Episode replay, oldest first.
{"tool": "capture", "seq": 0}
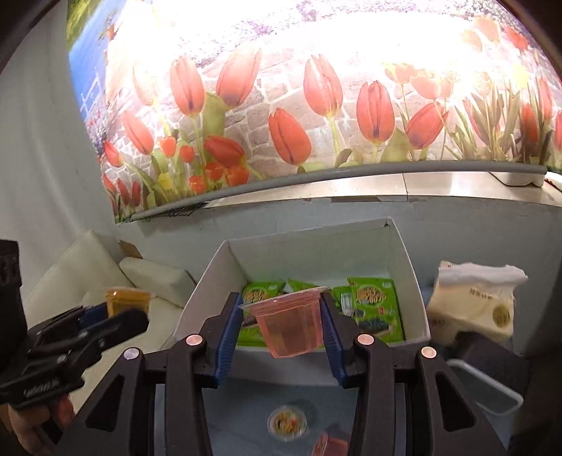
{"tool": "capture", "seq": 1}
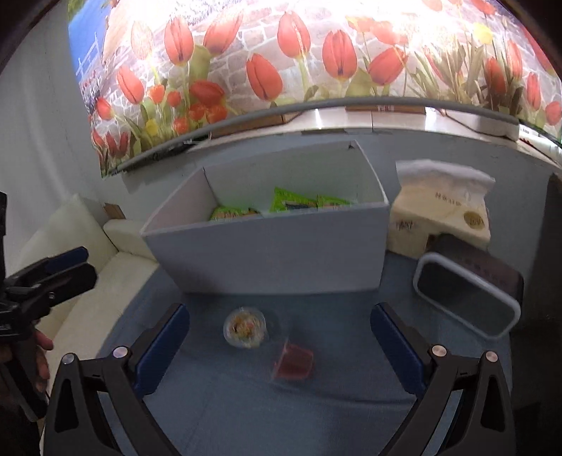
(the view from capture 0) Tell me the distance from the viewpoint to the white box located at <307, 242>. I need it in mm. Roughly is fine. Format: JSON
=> {"result_mm": 352}
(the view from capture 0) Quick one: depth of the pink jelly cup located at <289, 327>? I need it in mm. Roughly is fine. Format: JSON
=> {"result_mm": 94}
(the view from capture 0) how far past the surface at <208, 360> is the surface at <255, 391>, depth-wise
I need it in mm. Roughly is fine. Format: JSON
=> {"result_mm": 178}
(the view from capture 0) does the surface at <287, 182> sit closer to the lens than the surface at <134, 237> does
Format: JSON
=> {"result": true}
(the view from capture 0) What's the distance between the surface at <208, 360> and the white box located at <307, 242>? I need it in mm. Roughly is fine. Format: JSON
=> {"result_mm": 294}
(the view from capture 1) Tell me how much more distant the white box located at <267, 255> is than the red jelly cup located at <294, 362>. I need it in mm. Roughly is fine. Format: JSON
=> {"result_mm": 59}
